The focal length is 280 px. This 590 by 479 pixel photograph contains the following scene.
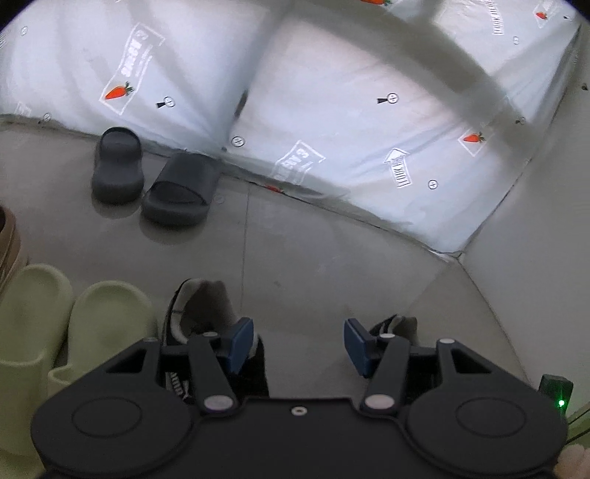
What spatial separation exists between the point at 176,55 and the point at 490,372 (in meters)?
0.662

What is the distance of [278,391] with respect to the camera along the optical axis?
286 millimetres

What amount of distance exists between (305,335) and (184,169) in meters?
0.332

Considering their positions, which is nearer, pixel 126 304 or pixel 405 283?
pixel 126 304

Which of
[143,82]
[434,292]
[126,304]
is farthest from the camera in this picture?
[434,292]

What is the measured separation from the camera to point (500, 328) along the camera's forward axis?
0.671 metres

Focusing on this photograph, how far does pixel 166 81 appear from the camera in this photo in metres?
0.455

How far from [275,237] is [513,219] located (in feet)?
2.610

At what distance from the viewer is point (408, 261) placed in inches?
27.46

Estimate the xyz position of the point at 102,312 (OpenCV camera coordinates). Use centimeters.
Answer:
(-19.8, 5.6, 22.1)

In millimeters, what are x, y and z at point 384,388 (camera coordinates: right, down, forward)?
(22, 35, 64)

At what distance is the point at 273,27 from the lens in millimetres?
414

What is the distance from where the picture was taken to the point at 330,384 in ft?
1.056

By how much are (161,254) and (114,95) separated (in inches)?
17.42

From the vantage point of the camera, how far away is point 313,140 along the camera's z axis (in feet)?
1.983

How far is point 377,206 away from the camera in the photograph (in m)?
0.747

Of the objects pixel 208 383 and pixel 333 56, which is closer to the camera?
pixel 208 383

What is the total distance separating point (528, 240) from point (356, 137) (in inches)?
25.19

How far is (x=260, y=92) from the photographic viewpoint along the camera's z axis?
0.512 meters

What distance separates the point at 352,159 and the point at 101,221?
22.14 inches

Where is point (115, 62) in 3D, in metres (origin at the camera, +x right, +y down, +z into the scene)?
(-0.410, -0.433, 0.389)

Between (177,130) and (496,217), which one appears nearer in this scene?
(177,130)

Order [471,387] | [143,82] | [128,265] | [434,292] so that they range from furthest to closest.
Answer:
[434,292] → [143,82] → [128,265] → [471,387]
